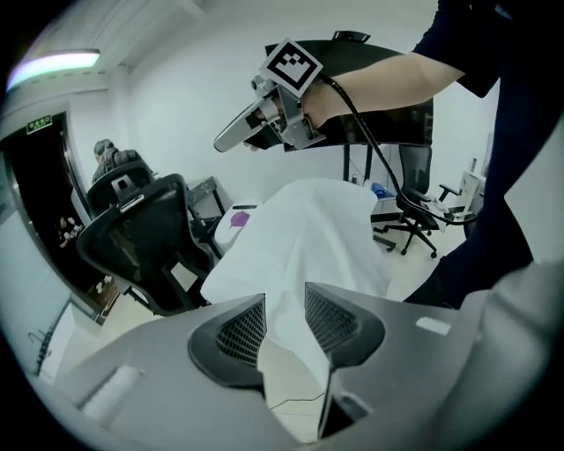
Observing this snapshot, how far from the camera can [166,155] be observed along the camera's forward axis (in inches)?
48.34

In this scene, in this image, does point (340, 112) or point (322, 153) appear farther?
point (322, 153)

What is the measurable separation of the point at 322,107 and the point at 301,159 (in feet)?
3.74

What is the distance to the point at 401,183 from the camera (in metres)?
1.24

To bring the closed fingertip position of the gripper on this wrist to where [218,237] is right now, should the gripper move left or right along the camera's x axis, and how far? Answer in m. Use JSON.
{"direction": "left", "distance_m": 0.566}

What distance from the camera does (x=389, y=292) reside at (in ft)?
2.75

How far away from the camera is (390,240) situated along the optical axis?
125.6cm

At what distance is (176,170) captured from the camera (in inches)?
52.93

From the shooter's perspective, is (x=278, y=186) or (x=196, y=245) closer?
(x=196, y=245)

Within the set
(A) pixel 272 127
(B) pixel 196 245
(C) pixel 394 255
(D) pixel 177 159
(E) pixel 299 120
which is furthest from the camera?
(D) pixel 177 159

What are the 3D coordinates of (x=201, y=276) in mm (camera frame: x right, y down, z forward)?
(-472, 315, 655)

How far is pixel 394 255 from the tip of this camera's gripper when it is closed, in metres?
1.50

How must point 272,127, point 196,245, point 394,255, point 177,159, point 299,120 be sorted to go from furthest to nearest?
1. point 177,159
2. point 394,255
3. point 196,245
4. point 272,127
5. point 299,120

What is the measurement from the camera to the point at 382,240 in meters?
1.17

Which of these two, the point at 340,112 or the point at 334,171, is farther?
the point at 334,171

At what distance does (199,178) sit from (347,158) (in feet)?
5.20

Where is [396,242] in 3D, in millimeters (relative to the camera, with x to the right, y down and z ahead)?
(1242, 240, 1211)

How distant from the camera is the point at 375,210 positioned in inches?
58.08

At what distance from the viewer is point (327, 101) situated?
168mm

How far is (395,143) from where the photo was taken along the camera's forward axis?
0.71m

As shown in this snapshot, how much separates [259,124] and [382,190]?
42.25 inches

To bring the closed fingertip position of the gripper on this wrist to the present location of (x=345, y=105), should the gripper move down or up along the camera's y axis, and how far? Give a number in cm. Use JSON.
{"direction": "up", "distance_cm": 25.2}

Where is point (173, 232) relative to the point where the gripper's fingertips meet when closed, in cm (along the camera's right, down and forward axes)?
(-55.0, 0.1, 42.8)

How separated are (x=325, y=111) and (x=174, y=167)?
6.234 feet

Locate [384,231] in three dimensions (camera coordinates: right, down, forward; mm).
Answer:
(1204, 122, 1371)

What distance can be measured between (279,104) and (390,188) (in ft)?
5.63

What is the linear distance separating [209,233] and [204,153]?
0.88 meters
